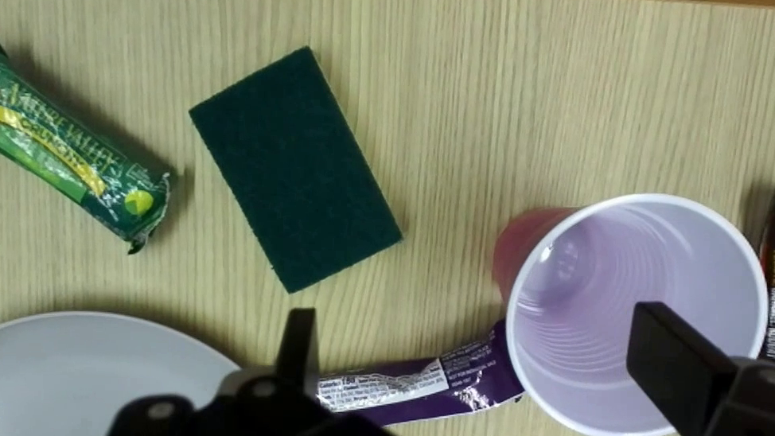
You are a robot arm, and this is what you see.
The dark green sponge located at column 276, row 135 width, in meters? 0.068 meters or so.
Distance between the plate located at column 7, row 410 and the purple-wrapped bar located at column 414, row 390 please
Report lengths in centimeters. My estimate is 23.9 centimeters.
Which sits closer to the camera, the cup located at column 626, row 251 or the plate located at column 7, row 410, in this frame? Looks like the cup.
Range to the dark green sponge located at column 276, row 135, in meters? Looks like 0.297 meters.
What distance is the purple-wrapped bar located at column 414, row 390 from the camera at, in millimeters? Around 314 millimeters.
